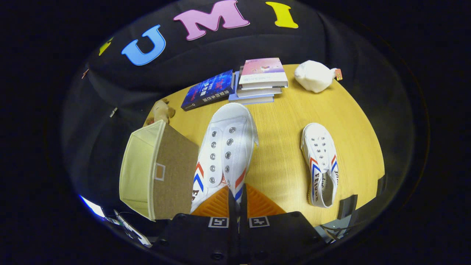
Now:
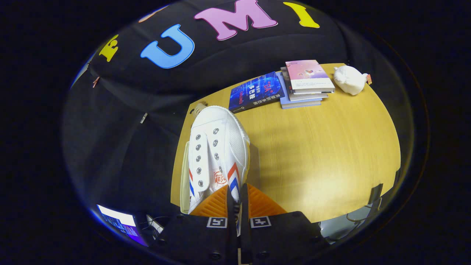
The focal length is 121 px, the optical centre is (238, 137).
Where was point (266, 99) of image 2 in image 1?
[215, 96]
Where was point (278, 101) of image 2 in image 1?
[227, 97]
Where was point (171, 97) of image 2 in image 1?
[140, 94]
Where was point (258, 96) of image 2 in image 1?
[207, 93]
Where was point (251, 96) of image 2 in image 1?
[202, 93]
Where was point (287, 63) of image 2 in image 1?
[247, 61]
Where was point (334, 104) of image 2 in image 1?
[290, 101]
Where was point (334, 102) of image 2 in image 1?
[290, 99]
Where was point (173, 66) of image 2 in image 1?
[144, 63]
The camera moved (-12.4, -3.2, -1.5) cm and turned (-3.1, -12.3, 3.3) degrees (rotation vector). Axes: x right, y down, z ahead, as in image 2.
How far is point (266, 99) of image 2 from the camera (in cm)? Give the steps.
In image 1: (215, 96)
Lens distortion: too large to triangulate
Depth ~ 47.5 cm
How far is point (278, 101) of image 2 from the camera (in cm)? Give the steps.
In image 1: (227, 97)
Lens distortion: too large to triangulate
Depth ~ 49.7 cm
